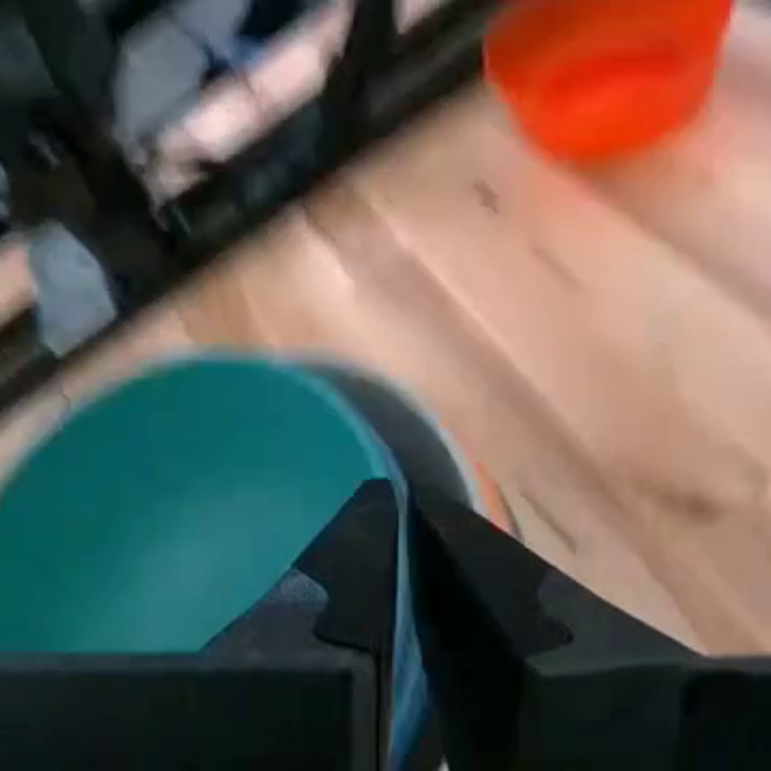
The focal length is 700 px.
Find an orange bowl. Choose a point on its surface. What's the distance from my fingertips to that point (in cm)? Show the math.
Where the fingertips would meet: pixel (406, 514), depth ~ 11.0 cm
Orange bowl: pixel (600, 65), depth ~ 37.2 cm
Ahead = object depth - fingertip depth = 37.2 - 11.0 = 26.2 cm
Right of the fingertips ~ 13.0 cm
Down from the fingertips ~ -19.6 cm
Straight-line distance = sqrt(ahead**2 + right**2 + down**2) = sqrt(26.2**2 + 13.0**2 + (-19.6)**2) = 35.2 cm
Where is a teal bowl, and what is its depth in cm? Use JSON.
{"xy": [153, 517], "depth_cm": 24.2}
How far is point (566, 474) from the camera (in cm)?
28.3
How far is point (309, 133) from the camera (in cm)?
42.9
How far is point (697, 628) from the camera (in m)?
0.237
